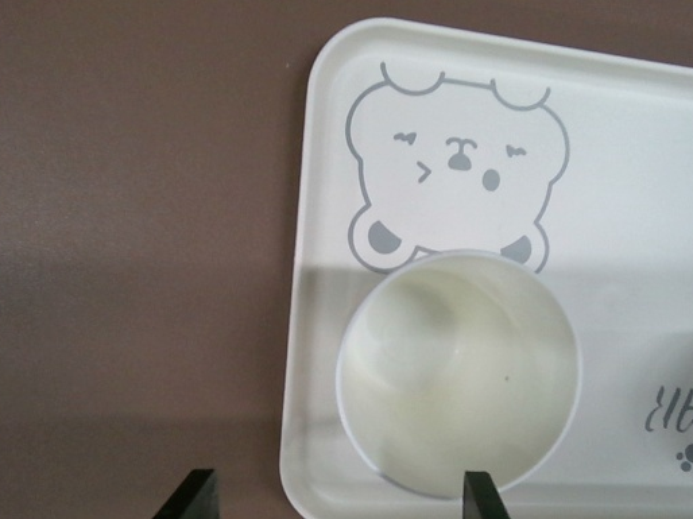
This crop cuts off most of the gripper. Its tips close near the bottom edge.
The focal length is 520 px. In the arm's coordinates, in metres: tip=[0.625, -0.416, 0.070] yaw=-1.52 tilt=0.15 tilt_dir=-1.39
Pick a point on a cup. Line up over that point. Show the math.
Cup: pixel (459, 365)
Spot straight below the gripper: (325, 439)
Offset right in the picture ≈ 0.063 m
Offset up in the picture ≈ 0.031 m
Picture right, in the arm's axes = (cos(yaw), sin(yaw)) = (cos(-1.52), sin(-1.52)) = (0.051, -0.999)
Picture up, in the arm's axes = (-sin(yaw), cos(yaw)) = (0.999, 0.051)
Move = offset right × picture right + offset up × picture up = 0.063 × (0.051, -0.999) + 0.031 × (0.999, 0.051) = (0.034, -0.061) m
Goal = tip + move = (0.625, -0.416) + (0.034, -0.061) = (0.659, -0.477) m
Distance to move = √(0.034² + (-0.061)²) = 0.070 m
Lined up already (within 0.02 m)? 0.070 ≥ 0.02, so no
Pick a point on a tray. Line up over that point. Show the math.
Tray: pixel (633, 179)
Spot straight below the gripper: (325, 439)
Offset right in the picture ≈ 0.149 m
Offset up in the picture ≈ 0.116 m
Picture right, in the arm's axes = (cos(yaw), sin(yaw)) = (cos(-1.52), sin(-1.52)) = (0.051, -0.999)
Picture up, in the arm's axes = (-sin(yaw), cos(yaw)) = (0.999, 0.051)
Move = offset right × picture right + offset up × picture up = 0.149 × (0.051, -0.999) + 0.116 × (0.999, 0.051) = (0.123, -0.143) m
Goal = tip + move = (0.625, -0.416) + (0.123, -0.143) = (0.748, -0.559) m
Distance to move = √(0.123² + (-0.143)²) = 0.189 m
Lined up already (within 0.02 m)? 0.189 ≥ 0.02, so no
